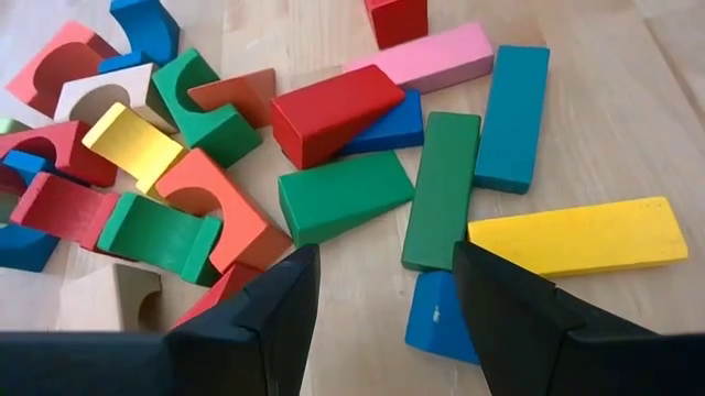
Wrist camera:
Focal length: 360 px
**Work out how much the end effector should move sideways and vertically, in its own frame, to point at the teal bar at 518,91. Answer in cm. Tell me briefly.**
Go 7 cm right and 5 cm up.

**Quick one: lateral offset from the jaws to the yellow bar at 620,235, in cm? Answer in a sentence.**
The left-right offset of the yellow bar at 620,235 with respect to the end effector is 9 cm right.

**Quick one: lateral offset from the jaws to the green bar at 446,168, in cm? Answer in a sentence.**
The left-right offset of the green bar at 446,168 with respect to the end effector is 3 cm right.

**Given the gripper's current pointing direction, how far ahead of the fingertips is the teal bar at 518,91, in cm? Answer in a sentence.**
In the pointing direction, the distance still to close between the jaws and the teal bar at 518,91 is 8 cm.

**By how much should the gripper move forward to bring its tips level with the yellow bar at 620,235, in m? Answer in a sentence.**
The along-axis distance from the fingertips to the yellow bar at 620,235 works out to 0.03 m.

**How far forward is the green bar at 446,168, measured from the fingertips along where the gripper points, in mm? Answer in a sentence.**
Only counting the approach direction, the green bar at 446,168 is forward of the fingertip plane by 58 mm.

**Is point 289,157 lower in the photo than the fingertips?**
No.

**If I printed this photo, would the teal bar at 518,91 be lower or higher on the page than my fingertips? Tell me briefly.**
The teal bar at 518,91 is higher in the photo.

